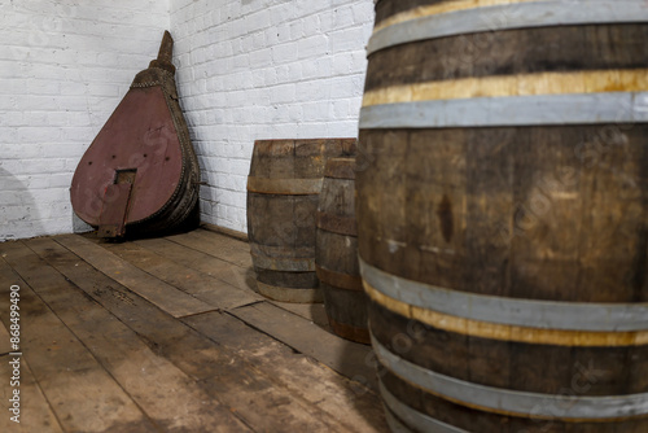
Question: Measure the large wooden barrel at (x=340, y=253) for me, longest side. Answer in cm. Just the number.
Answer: 74.0

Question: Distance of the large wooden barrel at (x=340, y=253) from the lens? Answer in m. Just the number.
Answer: 2.986

